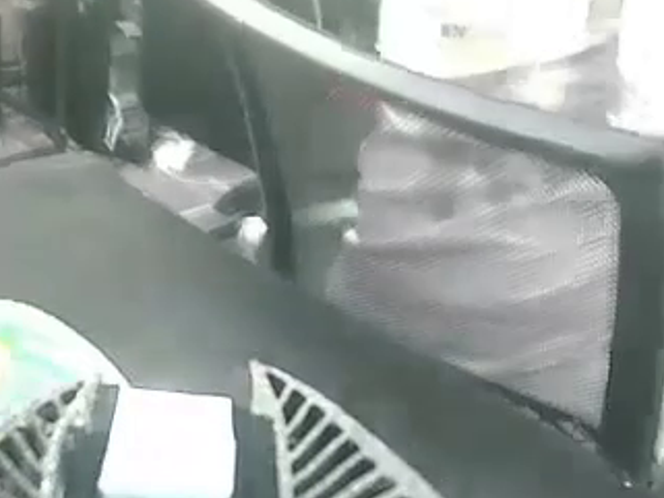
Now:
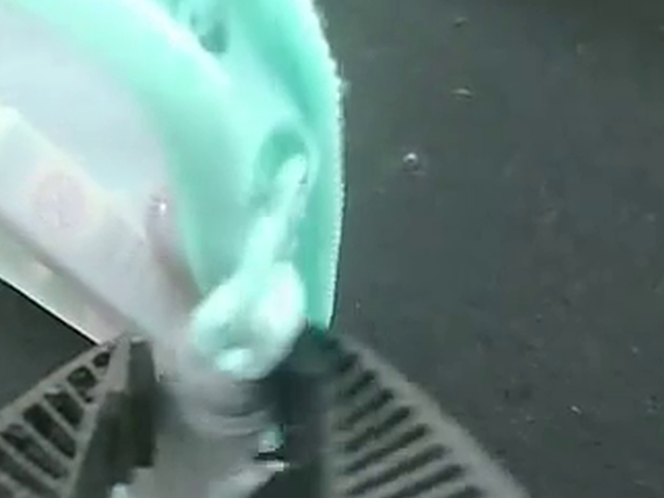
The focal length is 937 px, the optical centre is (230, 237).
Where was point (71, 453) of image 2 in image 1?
on the gripper
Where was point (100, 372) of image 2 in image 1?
on the gripper
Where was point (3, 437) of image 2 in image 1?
on the gripper
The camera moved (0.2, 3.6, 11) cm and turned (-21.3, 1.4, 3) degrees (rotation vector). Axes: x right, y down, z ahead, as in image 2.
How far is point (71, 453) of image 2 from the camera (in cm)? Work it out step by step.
In image 1: it moves with the camera, so can't triangulate
Depth ≈ 11.1 cm
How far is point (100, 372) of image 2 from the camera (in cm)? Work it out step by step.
In image 1: it moves with the camera, so can't triangulate
Depth ≈ 13.2 cm
